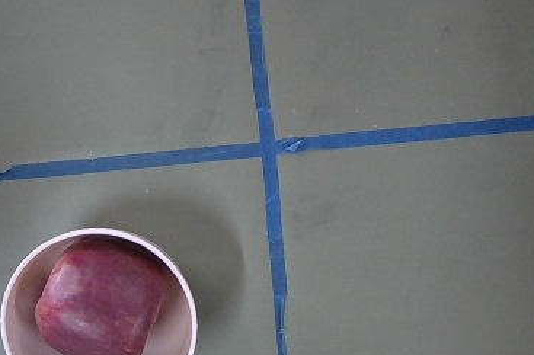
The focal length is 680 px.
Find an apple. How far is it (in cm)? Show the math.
Position in the image: (105, 290)
Edges: (48, 277), (153, 324)
Size in pixels = √((153 − 48)² + (324 − 277)²) = 115 px
Real size ≈ 7.1 cm
Distance from the camera = focal length × real size / size in pixels = 680 × 7.1 / 115 = 42.0 cm
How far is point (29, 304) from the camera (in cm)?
43.4
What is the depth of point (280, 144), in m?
0.450
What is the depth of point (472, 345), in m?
0.462
